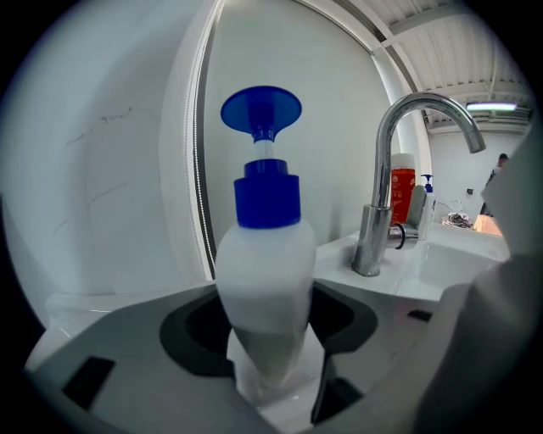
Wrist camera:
Q: Estimate, in the real 3D scene, the distance from the spot at pixel [211, 225] to the spot at pixel [235, 163]. Give it in m. Number only.
A: 0.138
Q: checking depth order, the spot at pixel [207, 119] or the spot at pixel [162, 196] nearer the camera?
A: spot at pixel [162, 196]
Q: What's the camera's distance to the spot at pixel [203, 201], in m? Number only.
A: 0.233
Q: Between the spot at pixel [299, 156] and the spot at pixel [235, 163], which is further from where the shot was taken?
A: spot at pixel [299, 156]
Q: Farther one, the spot at pixel [211, 225] or the spot at pixel [352, 206]?
A: spot at pixel [352, 206]
Q: Distance of the spot at pixel [299, 156] relative to the spot at pixel [162, 196], in m? Number only.
A: 0.310
